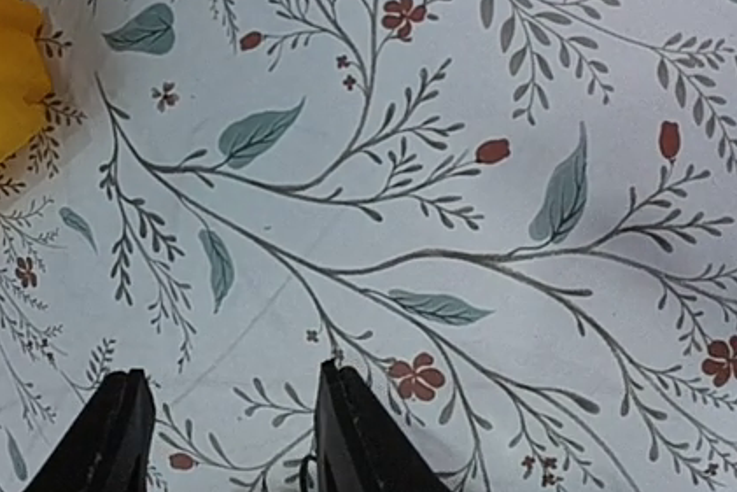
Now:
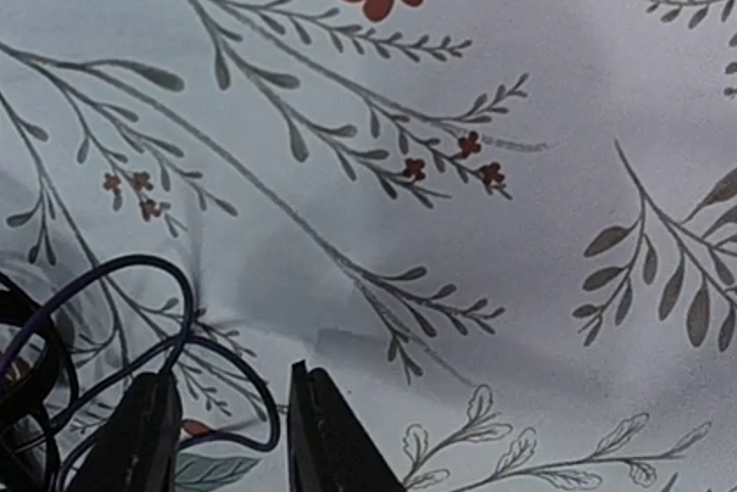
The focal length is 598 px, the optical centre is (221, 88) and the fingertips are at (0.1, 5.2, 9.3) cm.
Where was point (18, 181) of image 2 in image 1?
[454, 450]
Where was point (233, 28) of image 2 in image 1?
[640, 382]
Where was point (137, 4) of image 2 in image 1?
[584, 359]
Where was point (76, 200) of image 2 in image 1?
[496, 468]
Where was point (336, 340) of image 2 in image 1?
out of view
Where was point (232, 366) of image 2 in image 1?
out of view
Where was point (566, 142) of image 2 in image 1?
out of view
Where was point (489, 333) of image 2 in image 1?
out of view
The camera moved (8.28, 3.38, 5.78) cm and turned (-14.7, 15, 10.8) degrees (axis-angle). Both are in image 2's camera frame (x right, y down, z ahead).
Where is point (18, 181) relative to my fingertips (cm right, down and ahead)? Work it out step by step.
In image 1: (454, 450)
Lens distortion: too large to triangulate
Depth by eye ≈ 11.9 cm
Right of the camera ≈ -4.2 cm
Down from the camera ≈ 1.9 cm
From the fingertips = (right, down, depth) − fingertips = (-4.2, 1.9, 11.9) − (0.1, 5.2, 9.3) = (-4.3, -3.3, 2.6) cm
Between the fingers? no
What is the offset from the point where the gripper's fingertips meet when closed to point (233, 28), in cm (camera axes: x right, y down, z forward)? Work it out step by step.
In image 1: (640, 382)
Lens distortion: too large to triangulate
Depth by eye ≈ 10.1 cm
Right of the camera = (x − centre x) × depth ÷ focal length = (233 − 221) × 10.1 ÷ 598 = 0.2 cm
Down from the camera = (y − centre y) × depth ÷ focal length = (28 − 88) × 10.1 ÷ 598 = -1.0 cm
From the fingertips = (right, down, depth) − fingertips = (0.2, -1.0, 10.1) − (0.1, 5.2, 9.3) = (0.1, -6.2, 0.8) cm
Between the fingers? no
